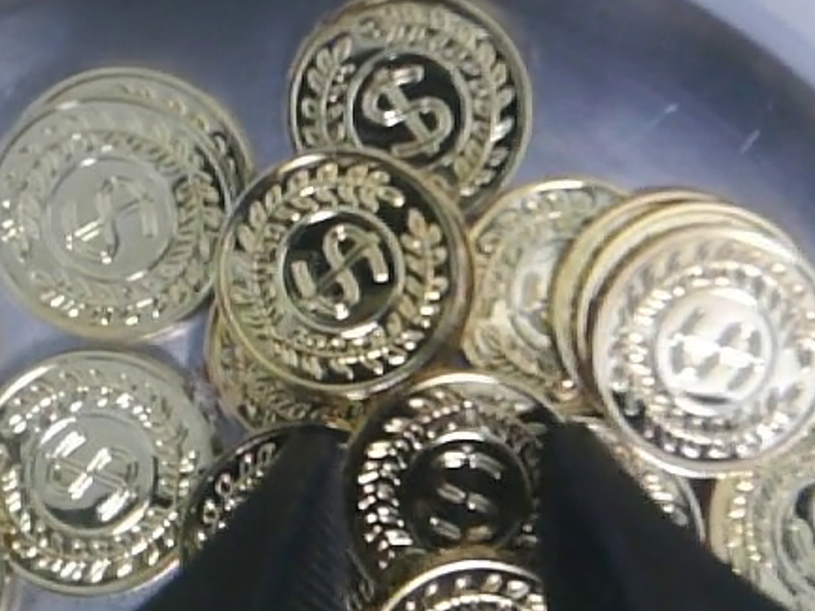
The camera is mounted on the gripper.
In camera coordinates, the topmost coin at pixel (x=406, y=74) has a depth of 5 inches.
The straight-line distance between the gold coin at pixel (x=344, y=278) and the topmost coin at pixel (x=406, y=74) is 1 inch.
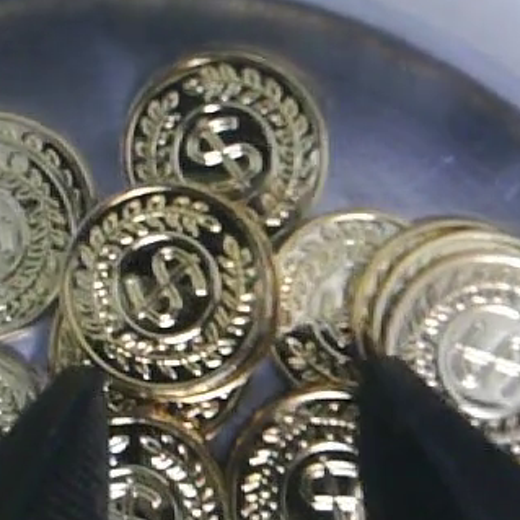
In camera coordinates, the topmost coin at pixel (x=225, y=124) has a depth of 5 inches.
